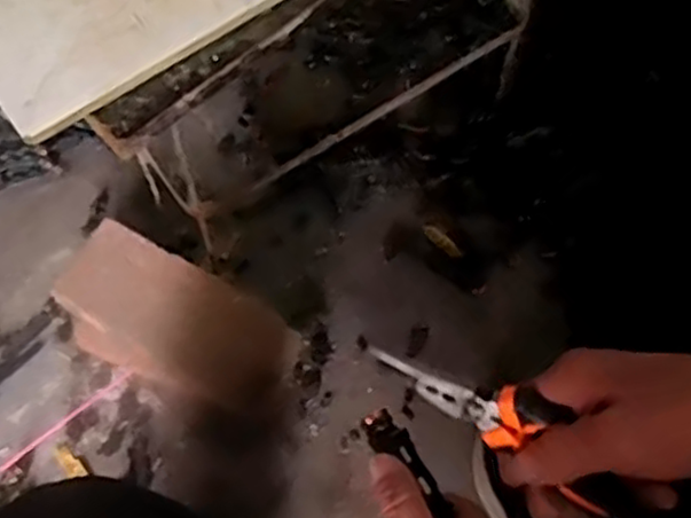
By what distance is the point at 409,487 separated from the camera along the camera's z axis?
386 mm

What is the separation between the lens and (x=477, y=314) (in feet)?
2.88

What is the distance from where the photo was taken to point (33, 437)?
0.81m

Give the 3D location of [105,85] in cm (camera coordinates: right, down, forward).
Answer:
(-13.9, -10.1, 46.3)

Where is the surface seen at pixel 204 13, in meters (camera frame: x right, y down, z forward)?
(-0.085, -0.149, 0.484)

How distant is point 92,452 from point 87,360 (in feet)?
0.32

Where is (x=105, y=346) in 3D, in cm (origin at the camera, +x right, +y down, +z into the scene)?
(-24.9, 9.1, 82.8)

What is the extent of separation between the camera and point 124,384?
0.82 metres

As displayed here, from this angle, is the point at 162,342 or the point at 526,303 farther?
the point at 526,303

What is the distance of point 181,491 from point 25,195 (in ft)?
1.28

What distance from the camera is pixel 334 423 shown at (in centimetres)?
80.9

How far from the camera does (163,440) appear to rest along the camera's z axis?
0.80m

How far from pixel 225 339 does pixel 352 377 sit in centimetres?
15.3

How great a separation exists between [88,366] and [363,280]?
0.32 meters

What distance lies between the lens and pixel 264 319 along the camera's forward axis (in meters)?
0.76

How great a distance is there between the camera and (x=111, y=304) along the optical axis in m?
0.76

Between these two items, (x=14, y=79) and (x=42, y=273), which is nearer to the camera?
(x=14, y=79)

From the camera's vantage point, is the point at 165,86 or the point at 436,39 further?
the point at 436,39

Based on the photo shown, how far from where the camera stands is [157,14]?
1.590 ft

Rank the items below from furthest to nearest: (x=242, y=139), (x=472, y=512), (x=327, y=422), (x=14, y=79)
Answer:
(x=242, y=139) → (x=327, y=422) → (x=14, y=79) → (x=472, y=512)

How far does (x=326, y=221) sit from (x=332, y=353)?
161 millimetres

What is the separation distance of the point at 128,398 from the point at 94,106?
429 millimetres

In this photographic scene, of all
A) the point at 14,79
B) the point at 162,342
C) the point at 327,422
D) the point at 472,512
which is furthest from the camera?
the point at 327,422
